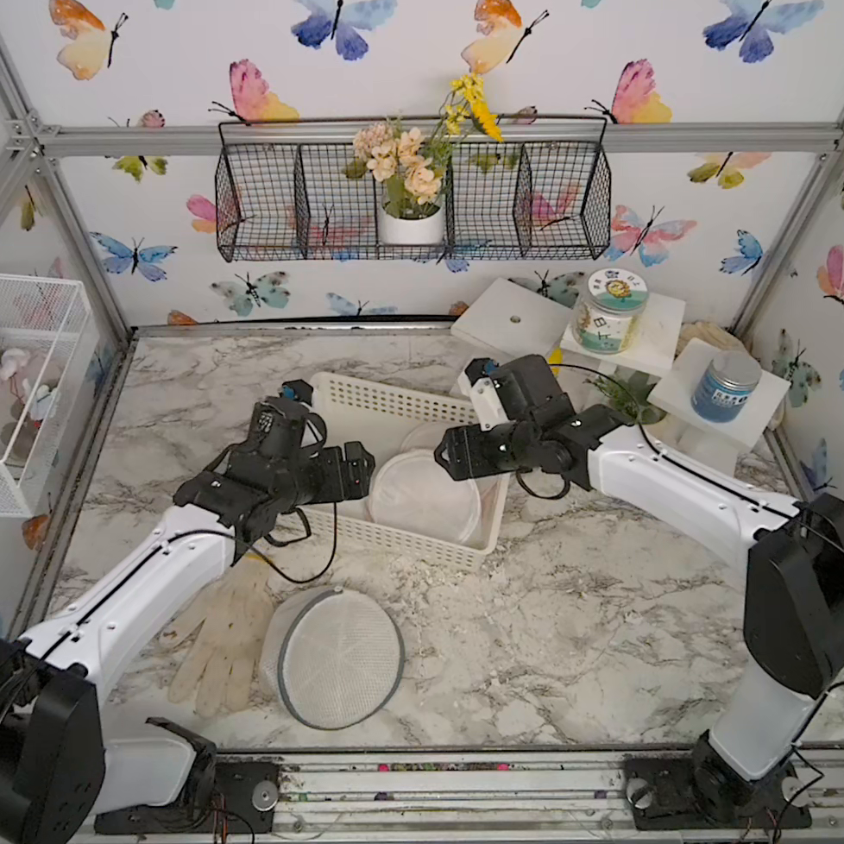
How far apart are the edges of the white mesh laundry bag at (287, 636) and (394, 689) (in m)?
0.158
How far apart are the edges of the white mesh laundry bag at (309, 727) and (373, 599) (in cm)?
16.2
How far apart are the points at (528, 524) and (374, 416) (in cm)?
30.5
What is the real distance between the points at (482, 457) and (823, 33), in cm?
71.5
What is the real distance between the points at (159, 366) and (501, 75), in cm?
75.4
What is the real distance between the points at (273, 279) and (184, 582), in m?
0.767
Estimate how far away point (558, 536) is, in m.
0.975
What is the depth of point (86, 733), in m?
0.420
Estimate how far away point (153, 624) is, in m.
0.499
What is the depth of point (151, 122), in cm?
96.1
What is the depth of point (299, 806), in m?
0.751
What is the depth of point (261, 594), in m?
0.909
